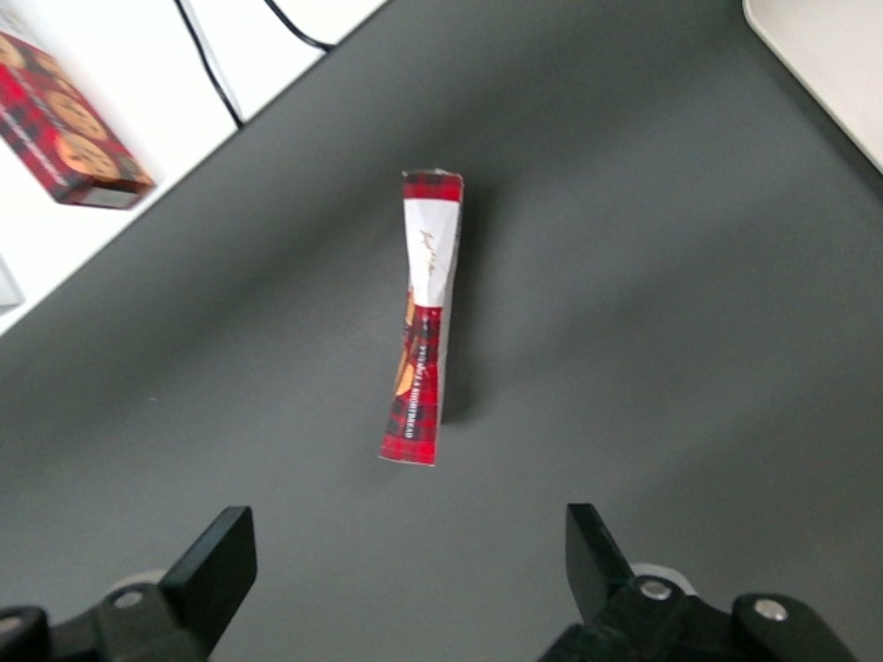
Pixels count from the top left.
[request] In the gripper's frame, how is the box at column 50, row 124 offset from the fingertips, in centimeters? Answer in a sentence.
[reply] In the end effector's own frame, reaching the box at column 50, row 124 takes a move of 29.4 centimeters to the left, 17.4 centimeters up and 28.5 centimeters forward.
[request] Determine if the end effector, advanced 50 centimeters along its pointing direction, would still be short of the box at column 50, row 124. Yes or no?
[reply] no
